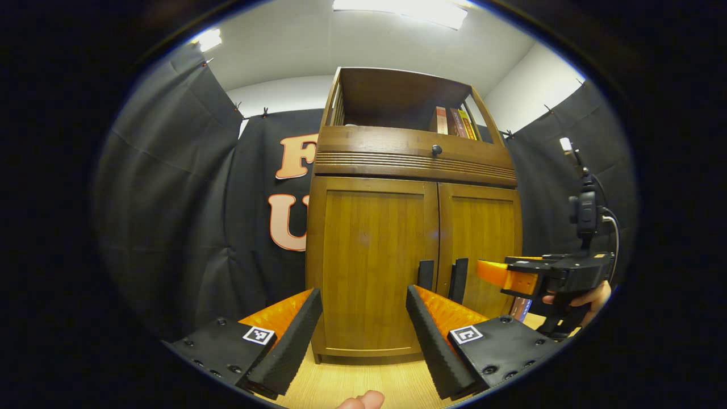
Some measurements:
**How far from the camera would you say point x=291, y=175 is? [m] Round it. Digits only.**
0.89

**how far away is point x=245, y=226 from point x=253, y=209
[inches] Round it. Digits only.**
5

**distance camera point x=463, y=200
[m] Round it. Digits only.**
0.37

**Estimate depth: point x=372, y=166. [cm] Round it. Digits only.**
38

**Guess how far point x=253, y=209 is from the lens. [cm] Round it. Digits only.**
87

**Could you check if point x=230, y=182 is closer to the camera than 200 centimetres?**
Yes.

